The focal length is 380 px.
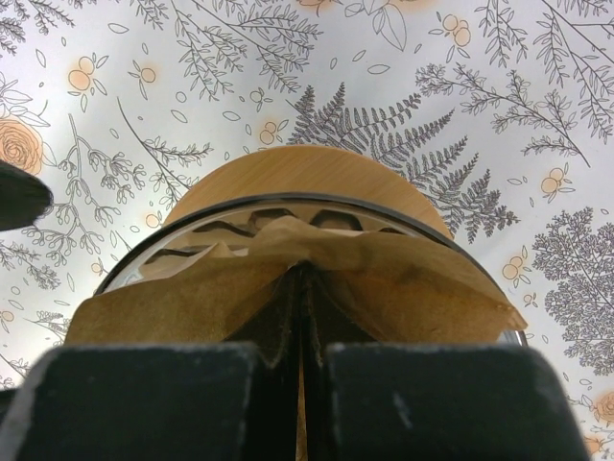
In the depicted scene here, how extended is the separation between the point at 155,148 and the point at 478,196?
20.4cm

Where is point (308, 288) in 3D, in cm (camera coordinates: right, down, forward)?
(0.1, 1.8, 11.9)

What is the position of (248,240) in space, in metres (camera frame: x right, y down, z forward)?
(-0.020, 0.003, 0.133)

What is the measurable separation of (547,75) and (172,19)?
21.8cm

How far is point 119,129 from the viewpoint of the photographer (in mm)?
231

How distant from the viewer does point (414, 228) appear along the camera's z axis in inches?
5.07

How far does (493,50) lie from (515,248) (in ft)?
0.402

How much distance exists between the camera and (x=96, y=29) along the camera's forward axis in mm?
215

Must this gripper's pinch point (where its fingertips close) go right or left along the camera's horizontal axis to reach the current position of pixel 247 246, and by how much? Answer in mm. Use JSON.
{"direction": "left", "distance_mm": 19}

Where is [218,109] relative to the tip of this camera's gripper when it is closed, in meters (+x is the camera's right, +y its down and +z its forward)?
(-0.050, -0.091, 0.077)

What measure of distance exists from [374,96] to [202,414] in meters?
0.219

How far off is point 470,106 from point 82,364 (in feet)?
0.781

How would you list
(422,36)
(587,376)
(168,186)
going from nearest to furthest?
(422,36) → (168,186) → (587,376)

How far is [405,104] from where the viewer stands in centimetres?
22.2

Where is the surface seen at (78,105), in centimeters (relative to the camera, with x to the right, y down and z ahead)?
(-13.9, -7.7, 22.8)

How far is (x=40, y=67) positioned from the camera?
0.222 metres

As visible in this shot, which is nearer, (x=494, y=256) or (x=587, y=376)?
(x=494, y=256)

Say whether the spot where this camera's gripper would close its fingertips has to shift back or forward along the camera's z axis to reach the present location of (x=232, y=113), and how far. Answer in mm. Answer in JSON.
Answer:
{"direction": "forward", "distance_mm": 77}

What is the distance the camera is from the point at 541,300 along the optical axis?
0.834 ft

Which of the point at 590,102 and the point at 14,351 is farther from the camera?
the point at 14,351

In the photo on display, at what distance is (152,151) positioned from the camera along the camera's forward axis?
23.4cm

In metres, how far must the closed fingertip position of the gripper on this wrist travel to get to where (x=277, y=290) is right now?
0.033

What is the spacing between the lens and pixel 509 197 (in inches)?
9.27

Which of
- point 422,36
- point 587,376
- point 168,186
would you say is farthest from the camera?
point 587,376

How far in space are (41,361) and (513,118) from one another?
0.253 metres

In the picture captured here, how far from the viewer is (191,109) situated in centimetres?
22.7
